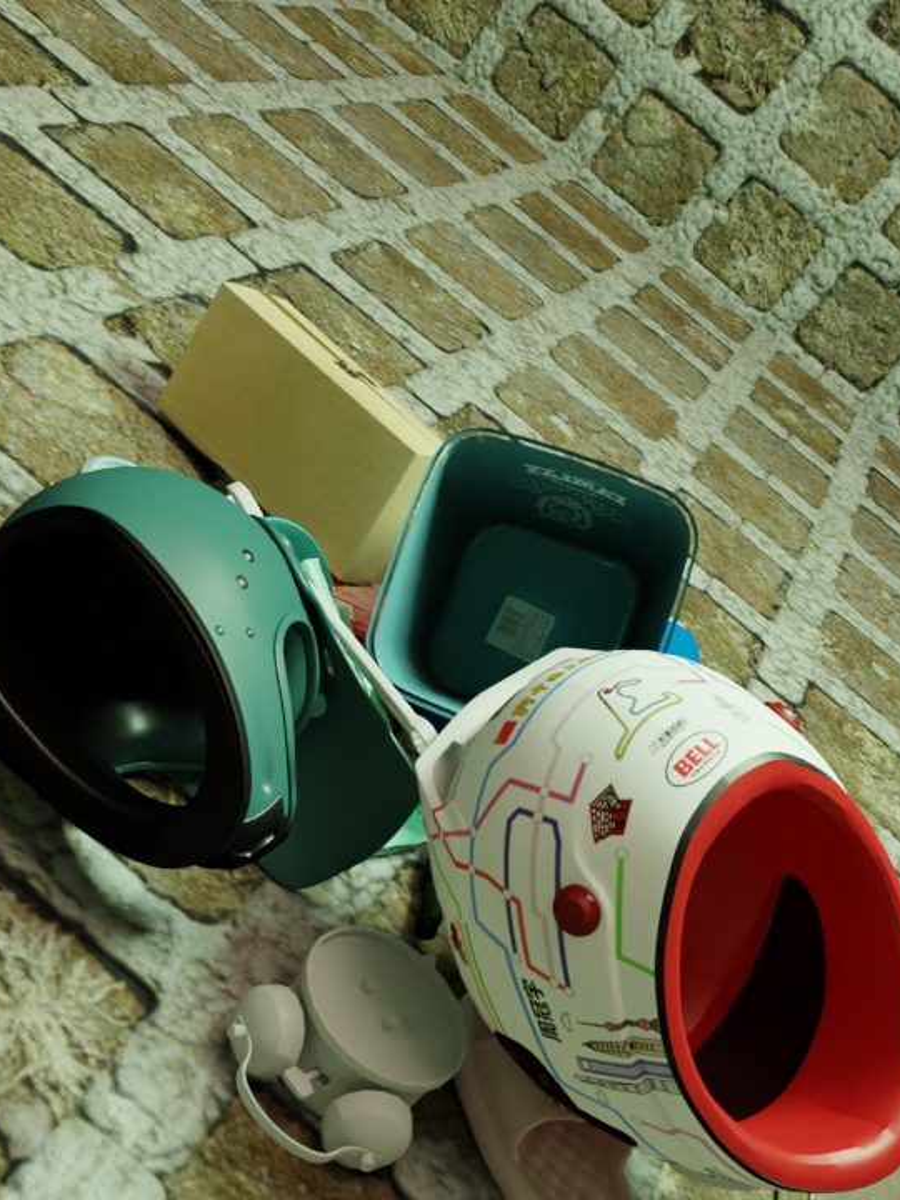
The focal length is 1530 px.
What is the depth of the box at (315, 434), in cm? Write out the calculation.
Edge pixels: (193, 335), (404, 525)
Real size ≈ 23.0 cm
Apparent size = √((404 - 193)² + (525 - 335)²) = 284 px
Depth = focal length · real size / apparent size = 1530 · 23.0 / 284 = 123.9 cm
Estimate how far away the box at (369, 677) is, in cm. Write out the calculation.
Edge pixels: (316, 559), (398, 852)
Real size ≈ 20.5 cm
Apparent size = √((398 - 316)² + (852 - 559)²) = 304 px
Depth = focal length · real size / apparent size = 1530 · 20.5 / 304 = 103.2 cm
